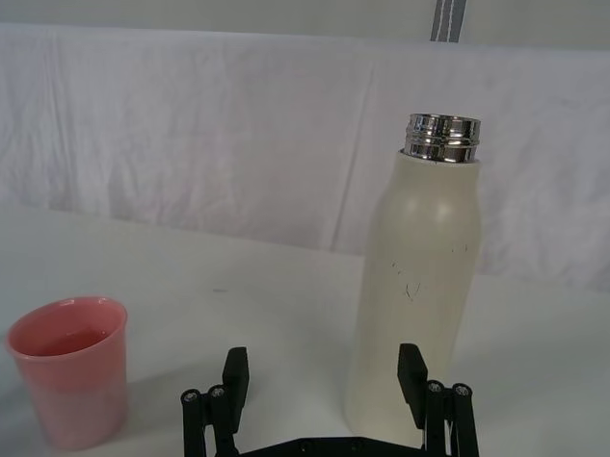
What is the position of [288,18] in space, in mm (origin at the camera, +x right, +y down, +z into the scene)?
(-33, -430, 779)

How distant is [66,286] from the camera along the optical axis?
1.450 feet

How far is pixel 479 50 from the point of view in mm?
511

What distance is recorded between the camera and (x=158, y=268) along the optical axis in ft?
1.629

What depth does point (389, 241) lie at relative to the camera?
226mm

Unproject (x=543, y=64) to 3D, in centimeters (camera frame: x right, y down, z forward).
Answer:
(31.6, -21.7, 49.8)

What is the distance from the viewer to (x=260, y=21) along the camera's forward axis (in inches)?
31.26

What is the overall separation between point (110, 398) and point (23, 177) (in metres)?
0.681

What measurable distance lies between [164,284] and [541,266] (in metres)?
0.545

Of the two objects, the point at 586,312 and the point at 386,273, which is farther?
the point at 586,312

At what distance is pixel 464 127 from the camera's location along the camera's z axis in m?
0.211

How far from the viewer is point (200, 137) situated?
0.635 meters

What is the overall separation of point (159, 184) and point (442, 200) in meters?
0.582

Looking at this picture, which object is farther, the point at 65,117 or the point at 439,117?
the point at 65,117

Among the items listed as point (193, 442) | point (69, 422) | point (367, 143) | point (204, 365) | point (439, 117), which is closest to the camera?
point (193, 442)

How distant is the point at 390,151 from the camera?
1.873 ft

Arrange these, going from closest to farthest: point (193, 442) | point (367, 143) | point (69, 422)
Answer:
point (193, 442) → point (69, 422) → point (367, 143)

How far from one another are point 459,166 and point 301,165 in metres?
0.414

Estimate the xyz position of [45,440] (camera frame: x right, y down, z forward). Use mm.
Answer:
(-176, 144, 255)

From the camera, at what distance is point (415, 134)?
0.219 m

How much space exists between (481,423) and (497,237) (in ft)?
1.166

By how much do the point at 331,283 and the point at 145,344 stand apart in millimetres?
232

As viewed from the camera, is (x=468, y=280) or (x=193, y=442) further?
(x=468, y=280)
